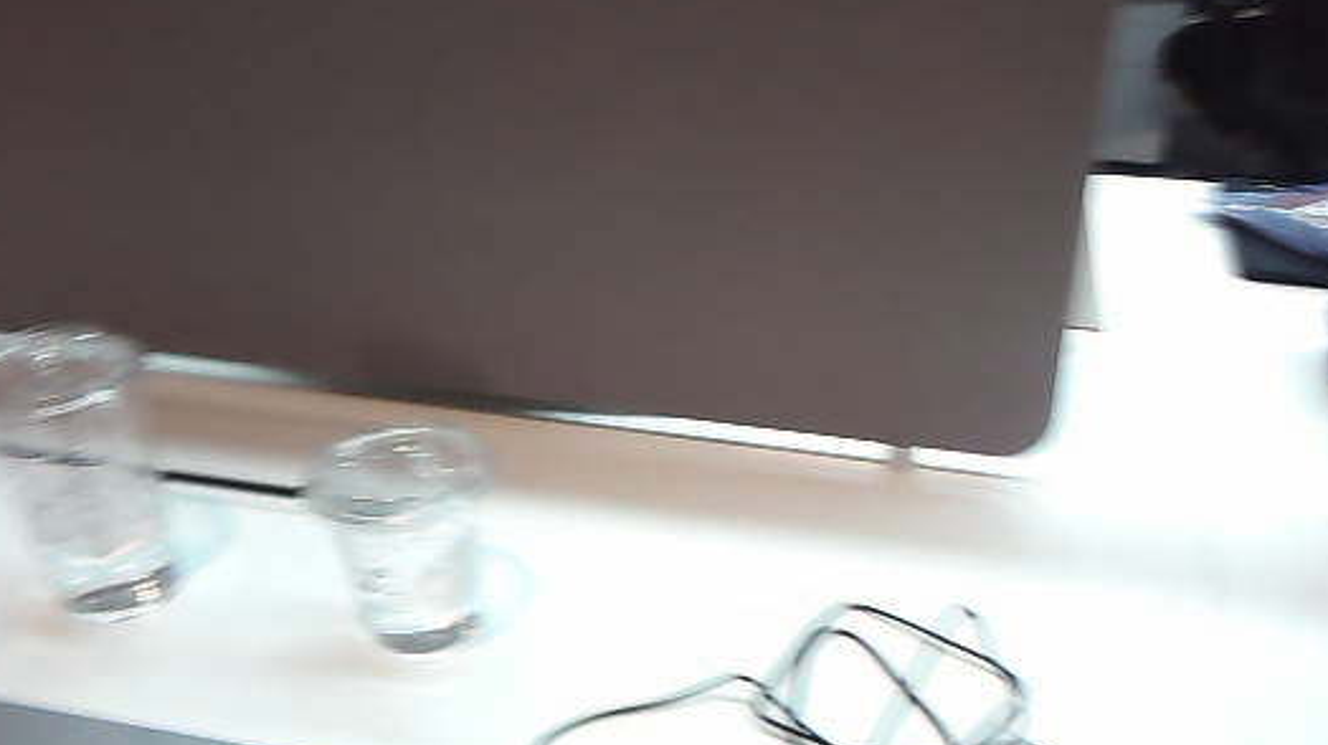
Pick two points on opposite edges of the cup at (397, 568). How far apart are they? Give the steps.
Real size ≈ 11.9 cm
Endpoints: (397, 429), (397, 649)
Apparent size = 649 − 429 = 220 px
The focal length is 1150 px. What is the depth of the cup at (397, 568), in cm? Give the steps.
Depth = focal length × real size / apparent size = 1150 × 11.9 / 220 = 62.2 cm
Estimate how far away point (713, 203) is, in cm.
72.6
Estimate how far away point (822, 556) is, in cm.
71.9
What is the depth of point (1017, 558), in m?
0.72
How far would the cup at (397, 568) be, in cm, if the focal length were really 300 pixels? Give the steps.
Depth = focal length × real size / apparent size = 300 × 11.9 / 220 = 16.2 cm
